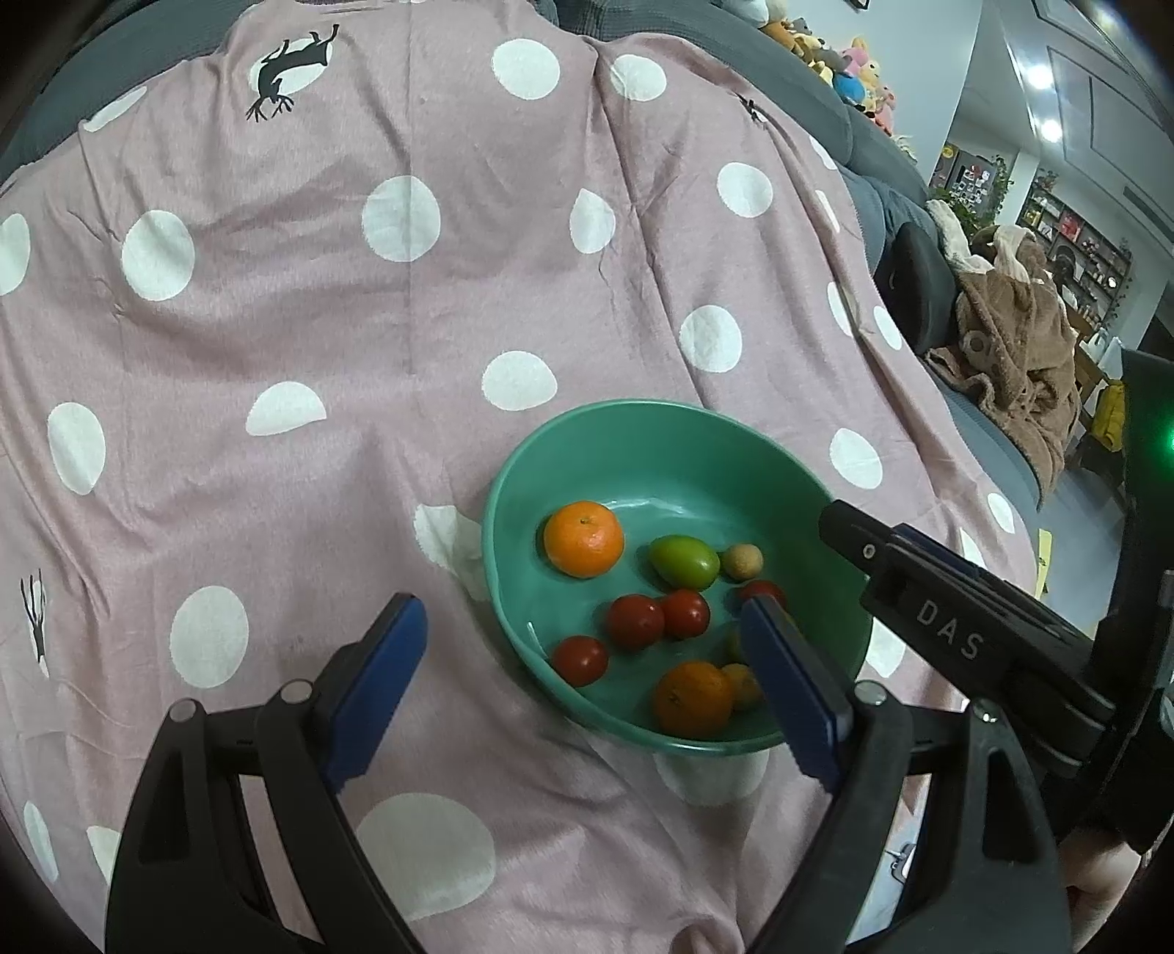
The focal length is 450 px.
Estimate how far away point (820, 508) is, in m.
0.249
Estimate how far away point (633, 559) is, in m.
0.281
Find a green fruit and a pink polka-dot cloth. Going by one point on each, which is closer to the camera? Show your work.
Green fruit: at (684, 561), depth ≈ 25.6 cm
Pink polka-dot cloth: at (367, 329), depth ≈ 31.6 cm
Depths: 25.6 < 31.6
Closer to the camera: green fruit
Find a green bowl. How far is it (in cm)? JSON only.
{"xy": [588, 434], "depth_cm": 26.1}
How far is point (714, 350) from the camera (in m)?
0.414
